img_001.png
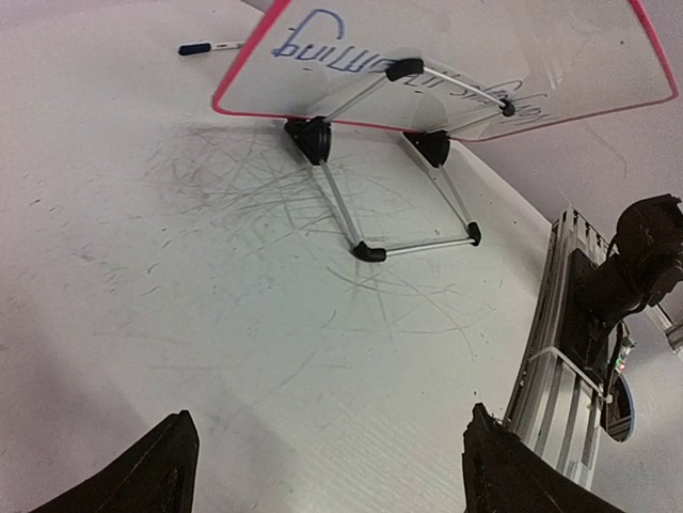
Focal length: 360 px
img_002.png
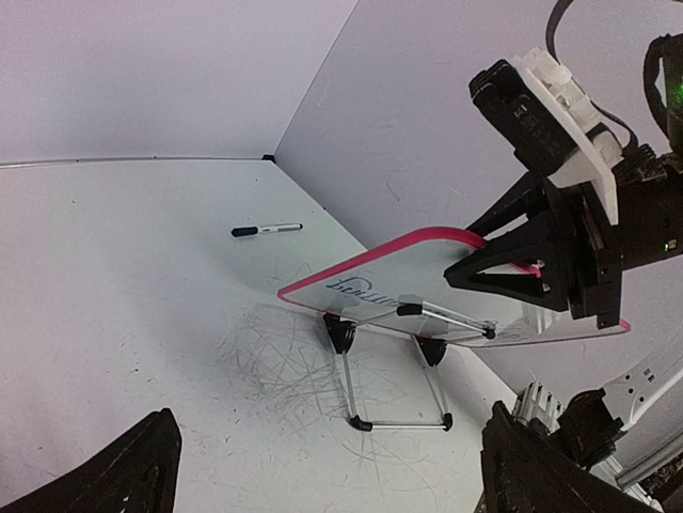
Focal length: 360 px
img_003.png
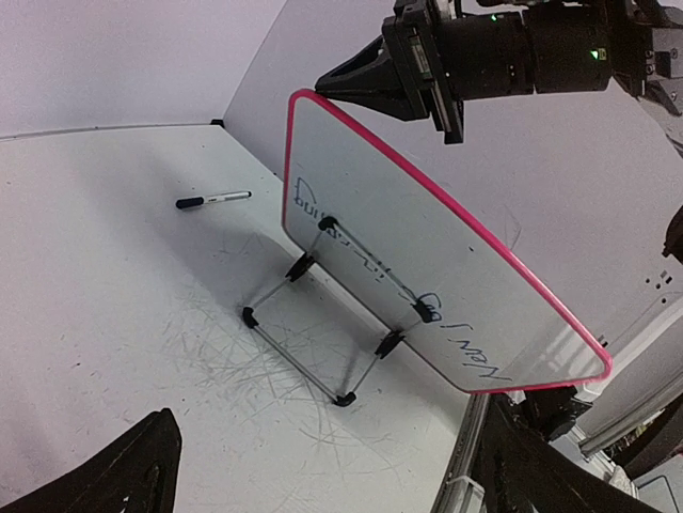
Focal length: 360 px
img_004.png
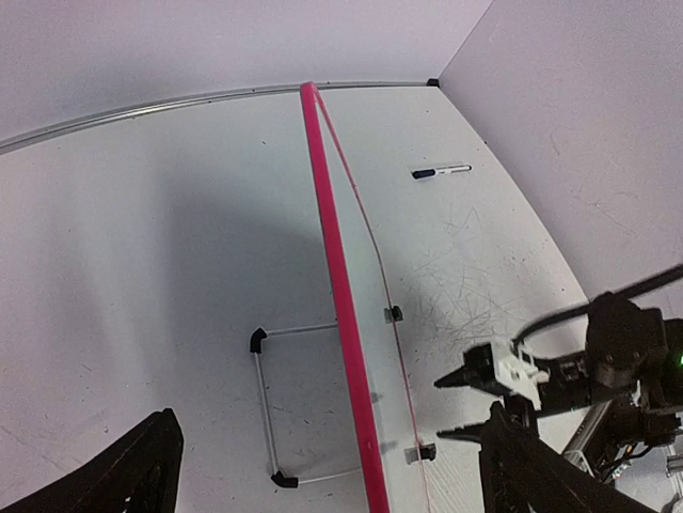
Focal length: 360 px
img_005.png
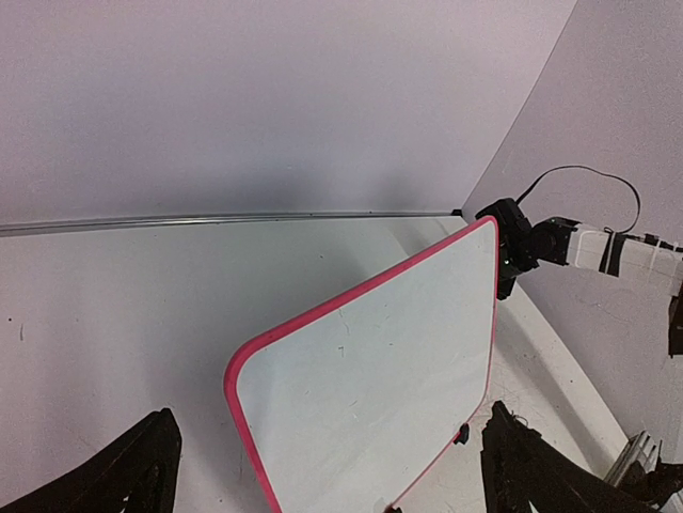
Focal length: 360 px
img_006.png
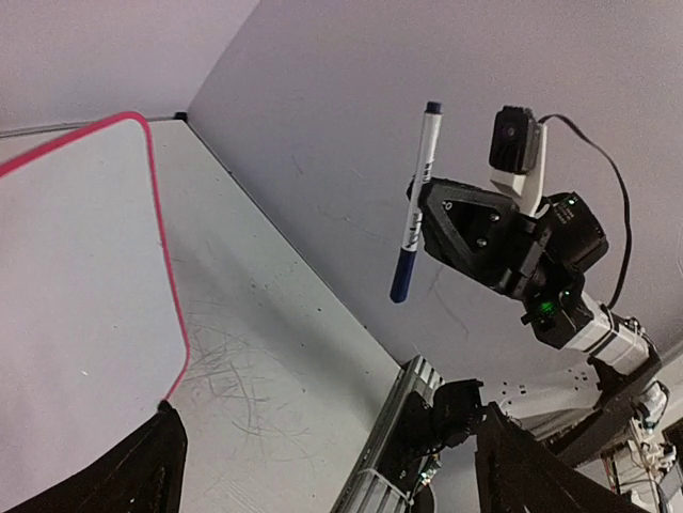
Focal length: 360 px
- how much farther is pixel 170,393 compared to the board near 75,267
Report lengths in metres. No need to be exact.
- 0.14 meters
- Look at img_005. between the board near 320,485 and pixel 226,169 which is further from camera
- pixel 226,169
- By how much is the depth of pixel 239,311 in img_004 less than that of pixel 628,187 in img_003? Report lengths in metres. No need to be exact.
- 0.07 meters
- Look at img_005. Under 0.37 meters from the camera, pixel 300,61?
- nope
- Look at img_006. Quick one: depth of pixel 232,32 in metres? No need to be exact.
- 0.64 meters
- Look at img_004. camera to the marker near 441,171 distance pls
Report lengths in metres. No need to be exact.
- 0.58 meters
